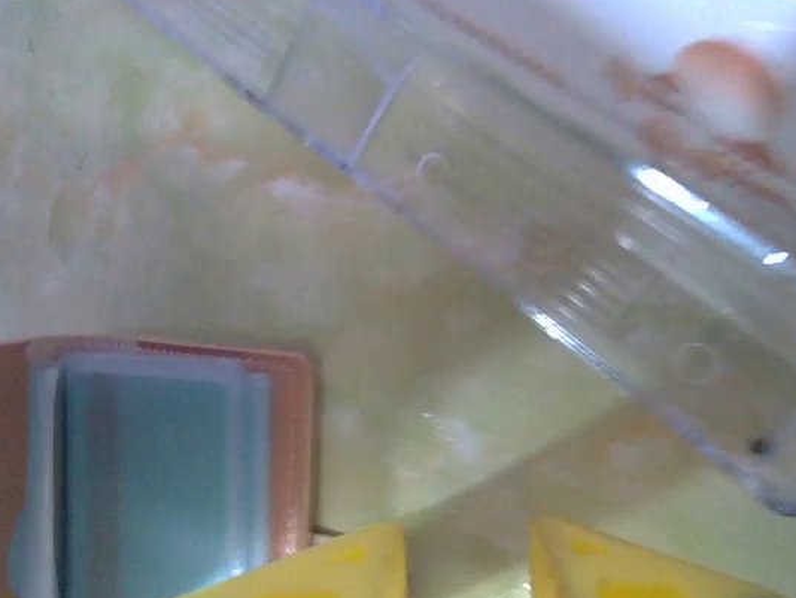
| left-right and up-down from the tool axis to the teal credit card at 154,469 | 8 centimetres left and 2 centimetres down |
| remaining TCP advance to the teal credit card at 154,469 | 4 centimetres |
